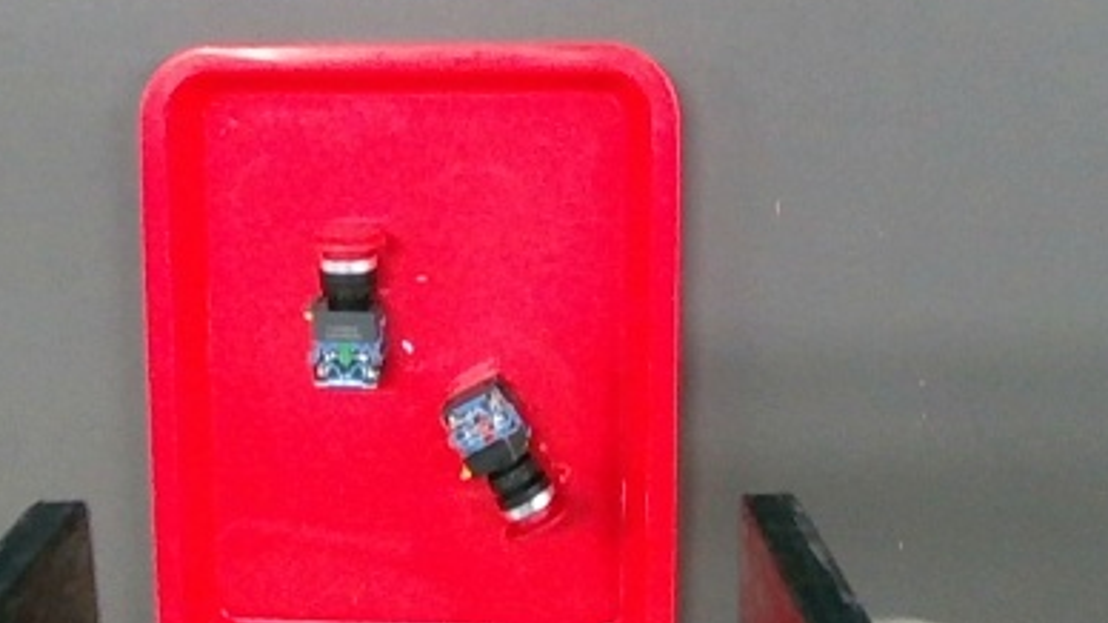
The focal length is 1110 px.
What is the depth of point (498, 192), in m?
0.569
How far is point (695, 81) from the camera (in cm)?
56.0
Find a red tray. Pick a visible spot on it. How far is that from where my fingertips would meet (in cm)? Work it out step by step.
Where the fingertips would meet: at (421, 571), depth ≈ 16.4 cm
Red tray: at (332, 561), depth ≈ 59.0 cm
Ahead = object depth - fingertip depth = 59.0 - 16.4 = 42.6 cm
Right of the fingertips ≈ -7.4 cm
Down from the fingertips ≈ 15.6 cm
Straight-line distance = √(ahead² + right² + down²) = √(42.6² + (-7.4)² + 15.6²) = 46.0 cm
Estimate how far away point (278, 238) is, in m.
0.577
